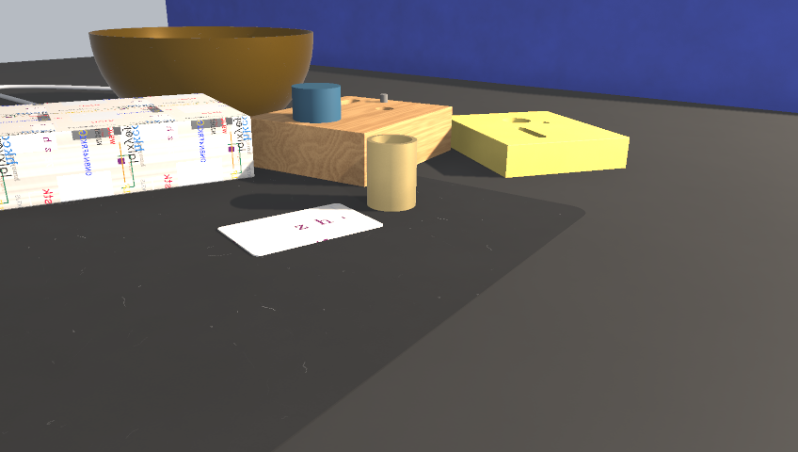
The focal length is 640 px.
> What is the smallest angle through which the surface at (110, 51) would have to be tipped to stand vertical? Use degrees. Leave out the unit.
6
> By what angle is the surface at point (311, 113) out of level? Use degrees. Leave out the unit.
90
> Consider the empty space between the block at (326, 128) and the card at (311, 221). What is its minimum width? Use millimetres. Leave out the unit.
45
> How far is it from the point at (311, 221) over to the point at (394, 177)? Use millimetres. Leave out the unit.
60
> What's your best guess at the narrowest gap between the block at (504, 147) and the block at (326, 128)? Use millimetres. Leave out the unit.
6
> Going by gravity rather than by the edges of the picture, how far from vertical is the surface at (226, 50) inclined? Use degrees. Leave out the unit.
3
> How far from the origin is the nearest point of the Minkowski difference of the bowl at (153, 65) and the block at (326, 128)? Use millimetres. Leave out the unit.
74
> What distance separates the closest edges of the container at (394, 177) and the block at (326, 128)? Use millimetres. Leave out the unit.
28
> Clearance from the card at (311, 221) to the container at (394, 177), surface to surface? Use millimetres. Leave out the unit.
13
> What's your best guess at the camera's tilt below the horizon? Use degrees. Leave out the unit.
20
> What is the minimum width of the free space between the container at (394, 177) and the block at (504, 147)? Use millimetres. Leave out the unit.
98
